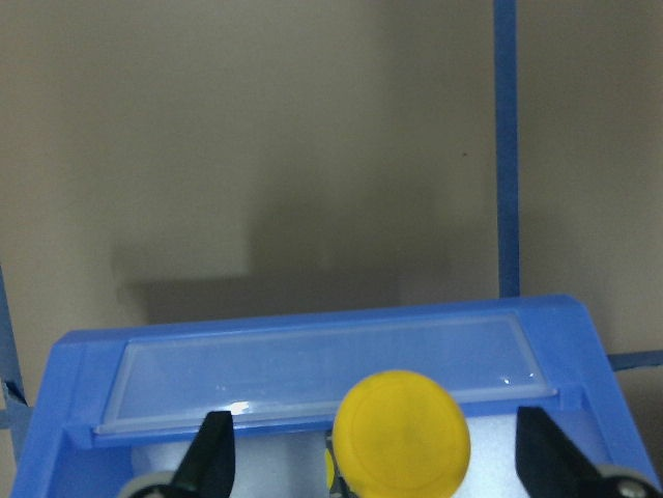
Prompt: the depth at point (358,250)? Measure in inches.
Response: 8.9 inches

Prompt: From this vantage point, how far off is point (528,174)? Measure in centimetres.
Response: 22.3 centimetres

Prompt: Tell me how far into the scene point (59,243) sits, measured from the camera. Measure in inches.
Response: 8.6 inches

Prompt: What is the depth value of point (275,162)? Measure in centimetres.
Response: 21.7 centimetres

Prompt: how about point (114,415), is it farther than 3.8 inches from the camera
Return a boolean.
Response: true

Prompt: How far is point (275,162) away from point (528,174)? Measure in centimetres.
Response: 11.7 centimetres

